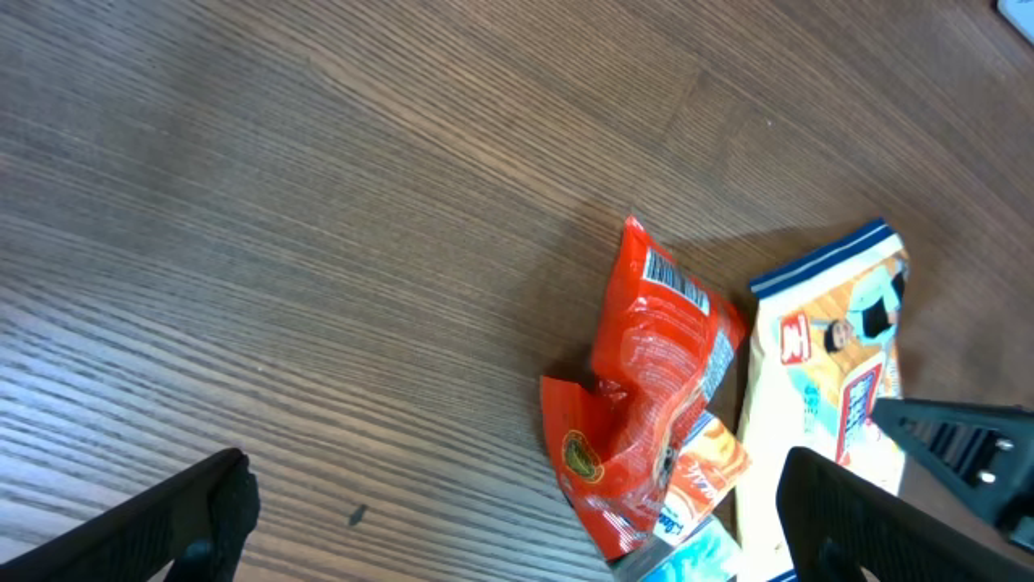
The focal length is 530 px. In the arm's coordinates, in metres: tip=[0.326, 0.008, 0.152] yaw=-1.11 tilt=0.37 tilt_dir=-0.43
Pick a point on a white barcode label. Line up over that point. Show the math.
White barcode label: at (663, 274)
Going straight down, the gripper lands at: (416, 287)
Offset right in the picture ~ 0.113 m
Offset up in the picture ~ 0.007 m
Picture right, in the arm's axes = (cos(yaw), sin(yaw)) = (cos(-1.11), sin(-1.11)) = (0.445, -0.896)
Picture up, in the arm's axes = (-sin(yaw), cos(yaw)) = (0.896, 0.445)
Move = offset right * picture right + offset up * picture up = 0.113 * (0.445, -0.896) + 0.007 * (0.896, 0.445) = (0.057, -0.098) m
New position = tip + move = (0.326, 0.008) + (0.057, -0.098) = (0.383, -0.090) m
Distance to move = sqrt(0.057**2 + (-0.098)**2) = 0.113 m
Lined up to begin with (within 0.02 m)? 0.113 >= 0.02, so no
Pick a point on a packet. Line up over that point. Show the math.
Packet: at (669, 333)
Going straight down, the gripper lands at: (416, 287)
Offset right in the picture ~ 0.110 m
Offset up in the picture ~ -0.019 m
Picture right, in the arm's axes = (cos(yaw), sin(yaw)) = (cos(-1.11), sin(-1.11)) = (0.445, -0.896)
Picture up, in the arm's axes = (-sin(yaw), cos(yaw)) = (0.896, 0.445)
Move = offset right * picture right + offset up * picture up = 0.110 * (0.445, -0.896) + (-0.019) * (0.896, 0.445) = (0.032, -0.107) m
New position = tip + move = (0.326, 0.008) + (0.032, -0.107) = (0.358, -0.099) m
Distance to move = sqrt(0.032**2 + (-0.107)**2) = 0.112 m
Lined up to begin with (within 0.02 m)? 0.112 >= 0.02, so no
